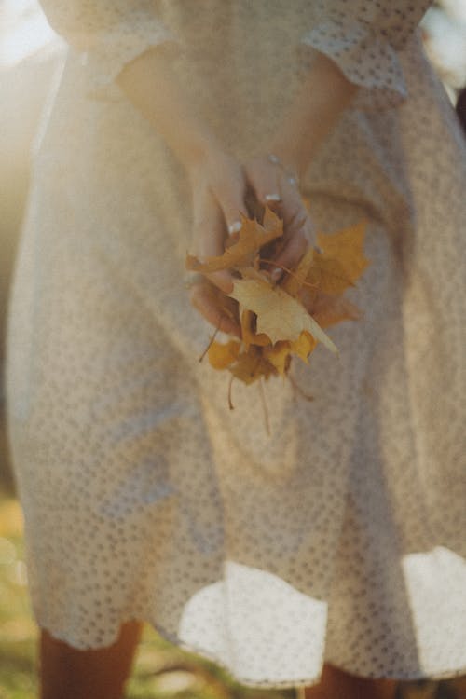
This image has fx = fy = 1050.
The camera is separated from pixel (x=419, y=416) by 117.0 centimeters.
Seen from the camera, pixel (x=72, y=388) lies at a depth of 111.9 centimeters.
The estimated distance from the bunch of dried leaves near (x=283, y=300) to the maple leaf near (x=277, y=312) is 1.6 centimeters.
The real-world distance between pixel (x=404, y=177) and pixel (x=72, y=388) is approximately 43.3 centimeters.
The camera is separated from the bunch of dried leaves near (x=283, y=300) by 95.2 centimeters.
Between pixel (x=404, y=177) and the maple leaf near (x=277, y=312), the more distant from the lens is pixel (x=404, y=177).
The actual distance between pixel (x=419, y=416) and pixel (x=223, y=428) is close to 22.3 centimeters.
